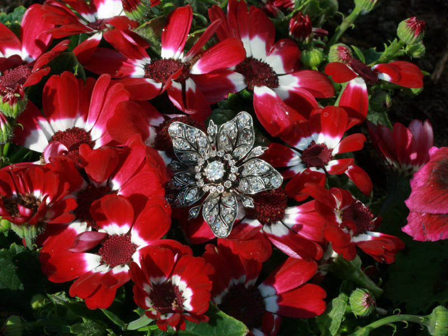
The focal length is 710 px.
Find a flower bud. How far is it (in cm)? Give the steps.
Position in the image: (301, 27)
Opposite edges: (298, 12), (302, 42)
Size in pixels = √((302 - 298)² + (42 - 12)²) = 30 px
Real size ≈ 1.1 cm
Depth = focal length · real size / size in pixels = 710 · 1.1 / 30 = 26.0 cm
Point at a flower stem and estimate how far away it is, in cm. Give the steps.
Position in the image: (344, 26)
Opposite edges: (326, 49), (359, 8)
Size in pixels = √((359 - 326)² + (49 - 8)²) = 53 px
Real size ≈ 2.0 cm
Depth = focal length · real size / size in pixels = 710 · 2.0 / 53 = 26.8 cm
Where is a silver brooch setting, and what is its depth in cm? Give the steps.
Position in the image: (218, 171)
Opposite edges: (213, 233), (224, 123)
Size in pixels = √((224 - 213)² + (233 - 123)²) = 111 px
Real size ≈ 3.3 cm
Depth = focal length · real size / size in pixels = 710 · 3.3 / 111 = 21.1 cm
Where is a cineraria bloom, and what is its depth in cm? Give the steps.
Position in the image: (174, 65)
Opposite edges: (92, 56), (241, 77)
Size in pixels = √((241 - 92)² + (77 - 56)²) = 150 px
Real size ≈ 5.1 cm
Depth = focal length · real size / size in pixels = 710 · 5.1 / 150 = 24.1 cm
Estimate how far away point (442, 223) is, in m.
0.23
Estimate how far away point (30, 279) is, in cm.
22.0
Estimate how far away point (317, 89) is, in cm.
25.1
